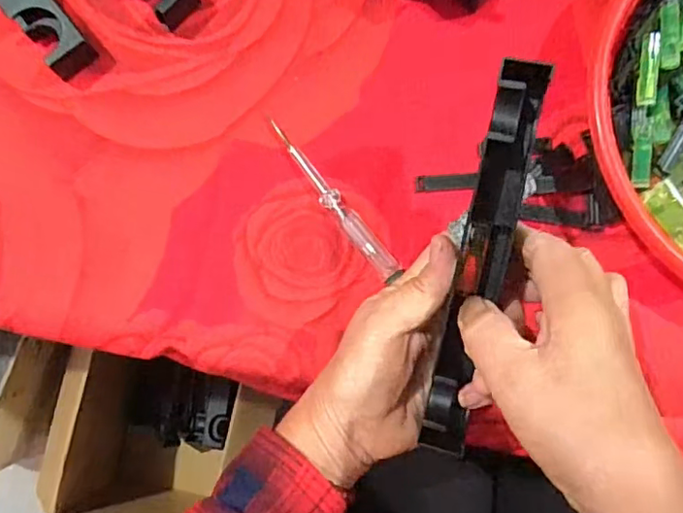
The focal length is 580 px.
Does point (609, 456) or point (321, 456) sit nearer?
point (609, 456)

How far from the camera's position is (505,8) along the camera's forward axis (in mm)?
381

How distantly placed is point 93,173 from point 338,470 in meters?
0.241

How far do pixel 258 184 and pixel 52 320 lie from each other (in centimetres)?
15.7

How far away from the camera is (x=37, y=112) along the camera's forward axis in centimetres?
38.4

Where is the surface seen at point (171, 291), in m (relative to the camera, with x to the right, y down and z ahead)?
(-0.107, 0.022, 0.364)

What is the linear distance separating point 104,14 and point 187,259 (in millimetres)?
179

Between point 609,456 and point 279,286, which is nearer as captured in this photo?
point 609,456

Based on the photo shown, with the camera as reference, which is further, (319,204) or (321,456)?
(319,204)

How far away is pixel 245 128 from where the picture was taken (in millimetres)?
374

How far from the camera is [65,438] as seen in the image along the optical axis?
2.166 ft

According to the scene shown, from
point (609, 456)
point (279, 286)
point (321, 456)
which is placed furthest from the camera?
point (279, 286)

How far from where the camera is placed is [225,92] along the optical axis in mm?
380

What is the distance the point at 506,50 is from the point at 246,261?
220 millimetres

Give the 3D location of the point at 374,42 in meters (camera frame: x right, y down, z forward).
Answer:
(0.021, -0.141, 0.381)

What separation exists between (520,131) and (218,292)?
200 millimetres

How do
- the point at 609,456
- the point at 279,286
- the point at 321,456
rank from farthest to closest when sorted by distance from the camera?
the point at 279,286
the point at 321,456
the point at 609,456

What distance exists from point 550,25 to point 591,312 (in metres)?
0.228

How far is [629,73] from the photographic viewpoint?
34.1cm

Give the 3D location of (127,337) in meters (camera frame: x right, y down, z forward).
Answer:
(-0.136, 0.052, 0.368)

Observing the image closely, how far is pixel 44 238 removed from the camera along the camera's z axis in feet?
1.228

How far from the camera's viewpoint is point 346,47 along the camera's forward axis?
1.248 ft

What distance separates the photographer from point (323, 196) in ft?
1.186
